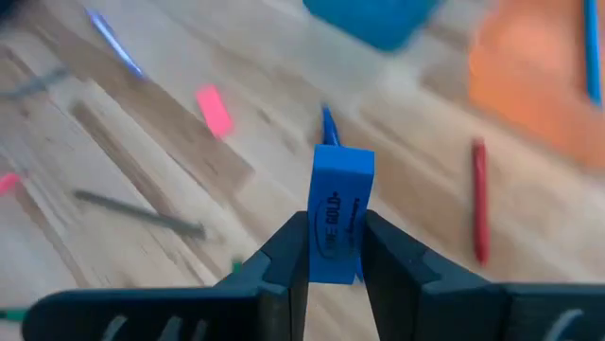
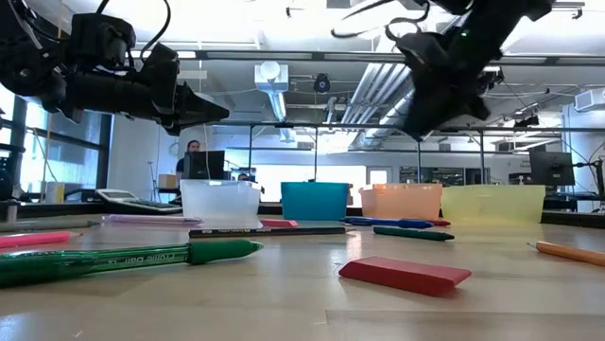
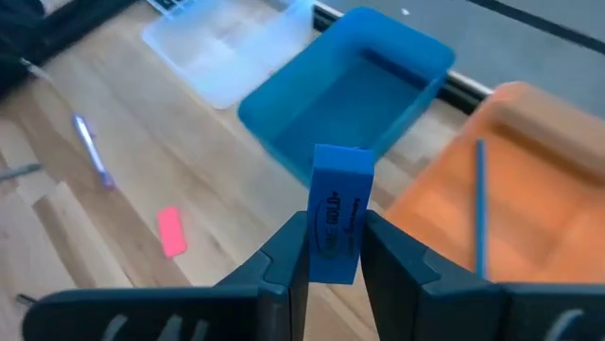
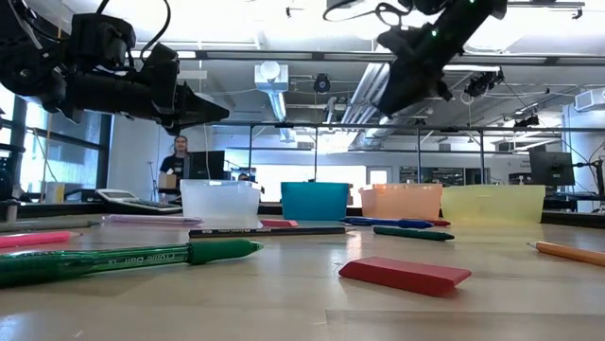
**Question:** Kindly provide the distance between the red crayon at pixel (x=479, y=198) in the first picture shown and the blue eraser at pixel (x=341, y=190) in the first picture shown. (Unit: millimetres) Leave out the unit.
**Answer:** 165

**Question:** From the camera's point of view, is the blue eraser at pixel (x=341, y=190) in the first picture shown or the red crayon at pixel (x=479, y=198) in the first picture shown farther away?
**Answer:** red crayon

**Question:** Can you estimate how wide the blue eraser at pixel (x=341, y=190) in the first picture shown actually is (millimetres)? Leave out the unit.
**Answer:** 18

